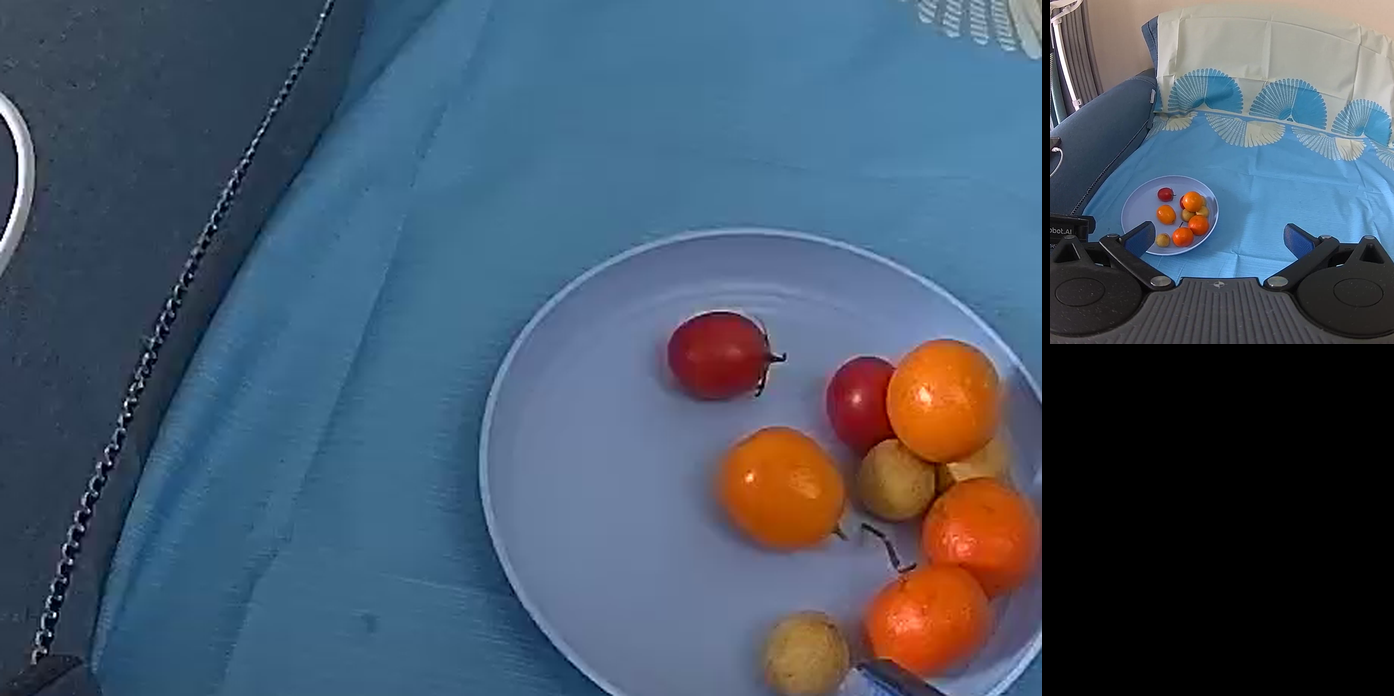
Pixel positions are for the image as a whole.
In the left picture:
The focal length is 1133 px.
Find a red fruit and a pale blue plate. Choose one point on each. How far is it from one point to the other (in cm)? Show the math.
Red fruit: pixel (720, 353), depth ≈ 36.5 cm
Pale blue plate: pixel (587, 505), depth ≈ 34.9 cm
Gap across the image ≈ 6.6 cm
Depth gap = 36.5 − 34.9 = 1.6 cm
Distance = √(gap across the image² + depth gap²) = √(6.6² + 1.6²) = 6.8 cm
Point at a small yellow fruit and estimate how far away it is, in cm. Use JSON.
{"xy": [802, 654], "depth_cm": 30.5}
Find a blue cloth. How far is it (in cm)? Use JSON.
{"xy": [663, 140], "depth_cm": 45.2}
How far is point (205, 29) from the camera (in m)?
0.375
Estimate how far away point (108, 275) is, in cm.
32.9
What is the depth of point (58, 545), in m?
0.309
